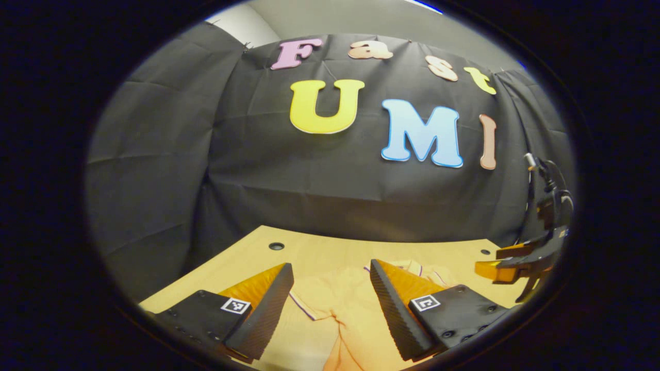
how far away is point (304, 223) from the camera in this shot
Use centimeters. roughly 72.5 cm
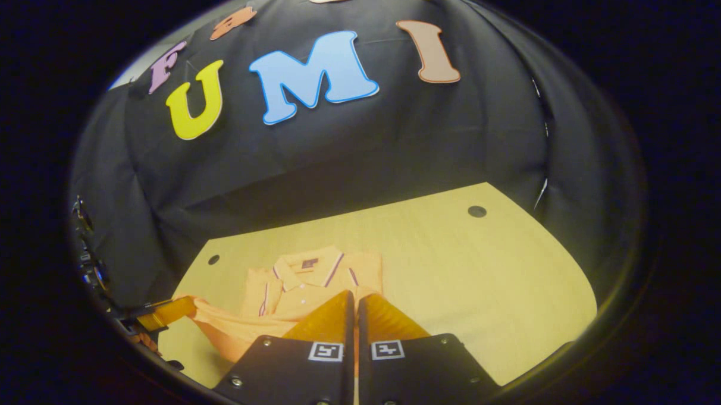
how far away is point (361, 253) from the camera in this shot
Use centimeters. roughly 41.4 cm
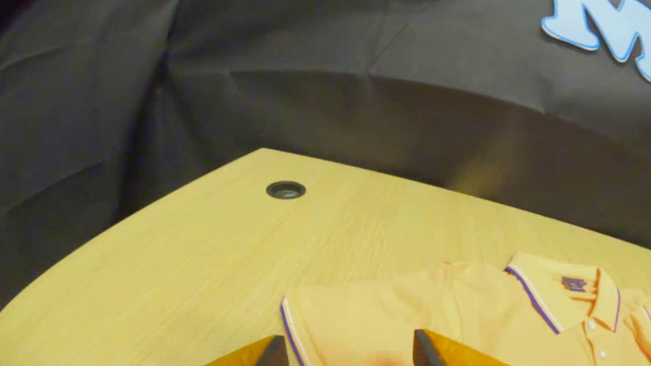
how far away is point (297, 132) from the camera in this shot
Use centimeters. roughly 56.8 cm
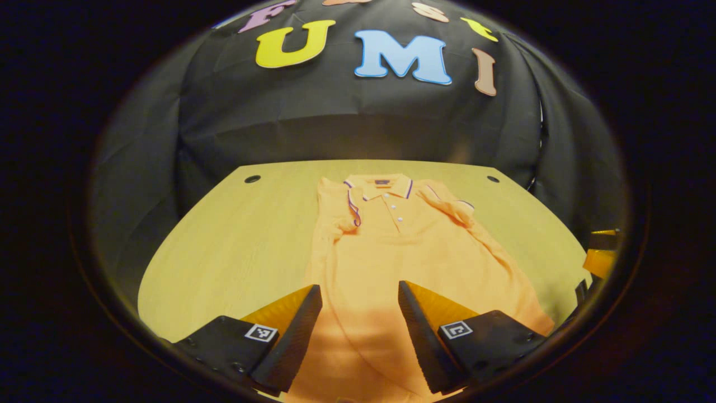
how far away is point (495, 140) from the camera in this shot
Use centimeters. roughly 61.7 cm
